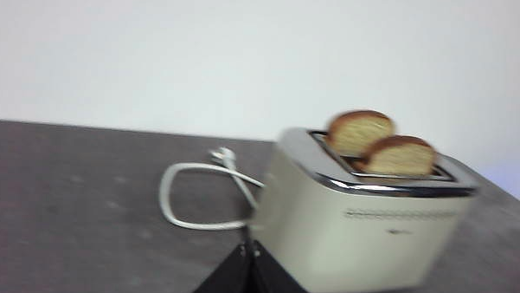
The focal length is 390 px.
Suppose the toaster is slid to the left in the camera's view while the gripper stays still. Relative to the gripper, is the toaster moving toward it or away from it?
toward it
As the wrist camera sees it, which direction, right or left, takes the gripper away from contact with the toaster?
left
